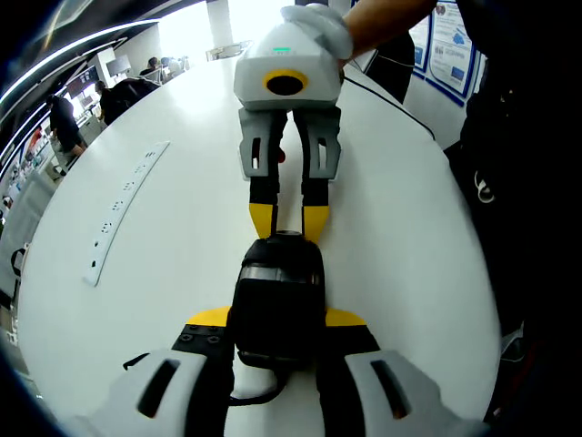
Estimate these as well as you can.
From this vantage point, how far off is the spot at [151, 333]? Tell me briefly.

The spot at [151, 333] has a depth from the camera of 129 mm.

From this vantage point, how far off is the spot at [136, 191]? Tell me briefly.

The spot at [136, 191] has a depth from the camera of 237 mm.

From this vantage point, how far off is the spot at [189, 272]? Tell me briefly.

The spot at [189, 272] has a depth from the camera of 167 mm.

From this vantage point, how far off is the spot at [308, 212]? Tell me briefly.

The spot at [308, 212] has a depth from the camera of 155 mm.

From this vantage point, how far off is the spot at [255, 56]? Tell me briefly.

The spot at [255, 56] has a depth from the camera of 78 mm.

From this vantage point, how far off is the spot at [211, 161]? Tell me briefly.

The spot at [211, 161] has a depth from the camera of 261 mm.

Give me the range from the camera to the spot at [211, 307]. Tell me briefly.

The spot at [211, 307] appears at a camera distance of 149 mm.

